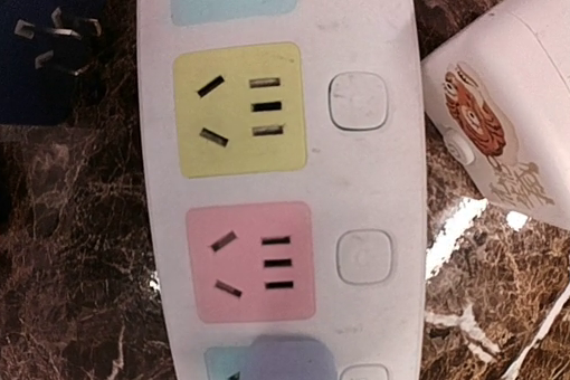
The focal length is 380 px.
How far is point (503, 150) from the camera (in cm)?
8.5
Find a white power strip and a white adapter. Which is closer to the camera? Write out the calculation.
White power strip: pixel (282, 102), depth ≈ 9.4 cm
White adapter: pixel (540, 93), depth ≈ 6.6 cm
Compare the depths: 6.6 < 9.4
Answer: white adapter
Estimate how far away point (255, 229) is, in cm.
10.1
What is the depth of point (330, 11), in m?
0.089
